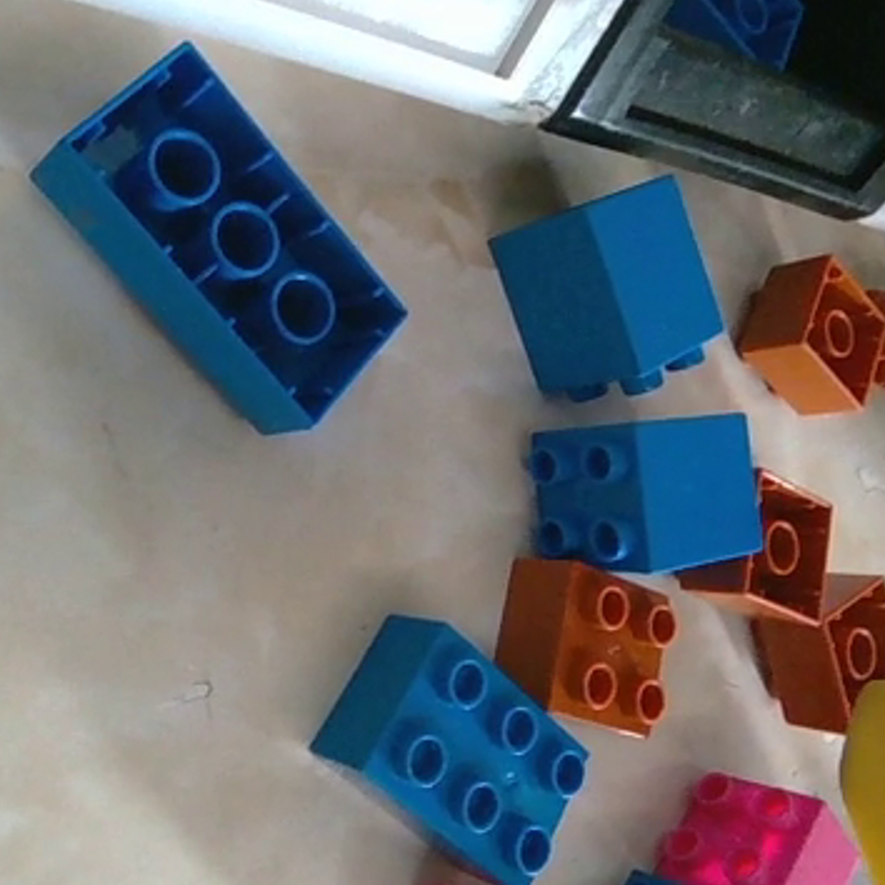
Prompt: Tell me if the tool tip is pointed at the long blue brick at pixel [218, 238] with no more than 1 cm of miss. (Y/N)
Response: N

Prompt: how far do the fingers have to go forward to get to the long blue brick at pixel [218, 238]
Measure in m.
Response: About 0.101 m along the axis.

